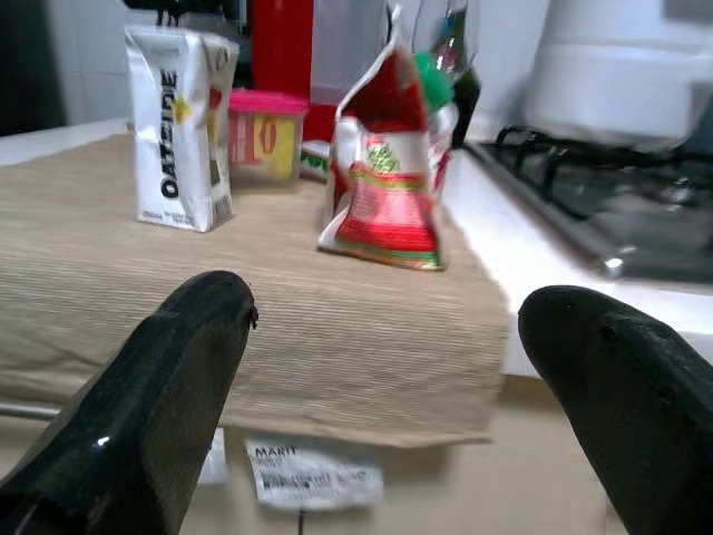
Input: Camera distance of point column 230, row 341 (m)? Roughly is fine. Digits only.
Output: 0.09
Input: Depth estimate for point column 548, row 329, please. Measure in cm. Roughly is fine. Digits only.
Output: 9
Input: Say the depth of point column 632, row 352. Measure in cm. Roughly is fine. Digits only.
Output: 7
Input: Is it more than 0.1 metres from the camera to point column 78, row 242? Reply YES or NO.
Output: YES
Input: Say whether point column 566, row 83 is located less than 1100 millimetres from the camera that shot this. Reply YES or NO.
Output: YES
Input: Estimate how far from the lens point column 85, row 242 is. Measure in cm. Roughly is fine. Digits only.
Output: 22
